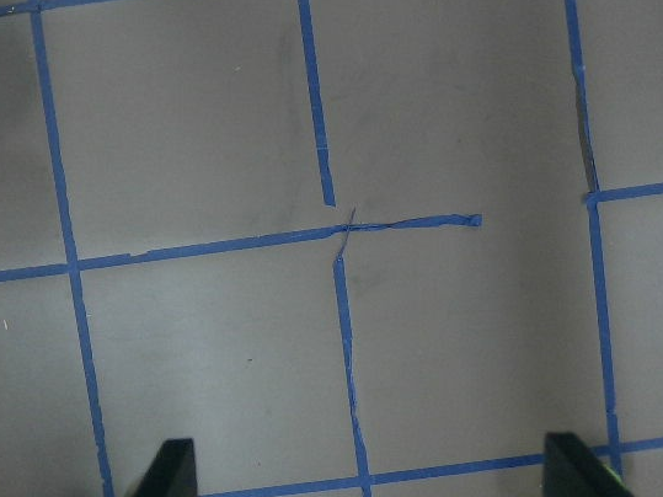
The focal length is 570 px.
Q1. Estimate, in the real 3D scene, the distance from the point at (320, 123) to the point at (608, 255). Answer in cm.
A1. 29.1

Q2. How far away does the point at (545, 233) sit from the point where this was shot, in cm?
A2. 52.9

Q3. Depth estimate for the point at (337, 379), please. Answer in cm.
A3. 53.9

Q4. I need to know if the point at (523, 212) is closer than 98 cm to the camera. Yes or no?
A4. yes

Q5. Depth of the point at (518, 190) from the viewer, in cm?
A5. 52.5

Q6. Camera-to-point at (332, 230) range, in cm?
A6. 52.8

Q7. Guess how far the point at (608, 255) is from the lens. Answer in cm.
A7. 53.0

